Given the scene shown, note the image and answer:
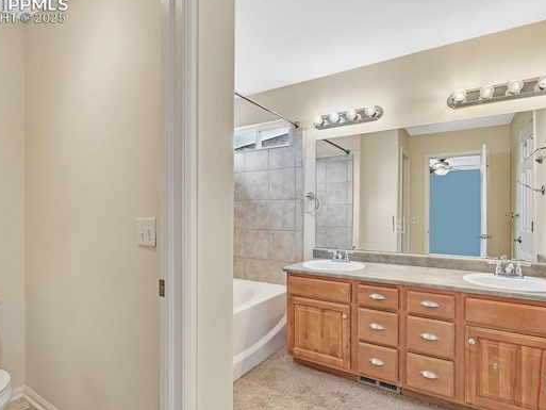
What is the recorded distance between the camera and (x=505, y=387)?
1.74m

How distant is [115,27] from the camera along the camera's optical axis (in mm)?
1458

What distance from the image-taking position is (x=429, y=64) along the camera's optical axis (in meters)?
2.53

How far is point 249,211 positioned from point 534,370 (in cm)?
255

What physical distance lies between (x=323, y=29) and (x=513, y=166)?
5.52ft

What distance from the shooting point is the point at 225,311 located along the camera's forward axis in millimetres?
1230

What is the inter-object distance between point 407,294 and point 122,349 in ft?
5.41

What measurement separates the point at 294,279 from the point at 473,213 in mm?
1460

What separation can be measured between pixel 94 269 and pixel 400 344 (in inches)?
73.3

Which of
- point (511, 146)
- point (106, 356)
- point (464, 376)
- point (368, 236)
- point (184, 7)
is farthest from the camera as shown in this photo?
point (368, 236)

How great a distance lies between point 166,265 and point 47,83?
1.47 meters

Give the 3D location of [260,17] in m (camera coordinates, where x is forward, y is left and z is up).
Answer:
(2.14, 0.08, 1.22)

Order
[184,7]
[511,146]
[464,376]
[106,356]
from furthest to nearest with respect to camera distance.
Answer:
[511,146] → [464,376] → [106,356] → [184,7]

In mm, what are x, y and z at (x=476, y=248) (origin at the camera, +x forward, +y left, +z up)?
(2380, -1515, -327)

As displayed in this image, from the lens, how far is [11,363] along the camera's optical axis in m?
1.96

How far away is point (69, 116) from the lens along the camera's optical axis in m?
1.69

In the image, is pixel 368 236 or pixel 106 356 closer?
pixel 106 356

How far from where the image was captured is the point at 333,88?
2.99 metres

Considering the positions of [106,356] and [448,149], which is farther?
[448,149]

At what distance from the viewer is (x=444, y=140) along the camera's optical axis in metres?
2.54

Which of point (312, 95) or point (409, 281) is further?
point (312, 95)

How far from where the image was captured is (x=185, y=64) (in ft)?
3.60

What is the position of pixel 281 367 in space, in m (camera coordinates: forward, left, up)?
(2.54, -0.07, -1.30)
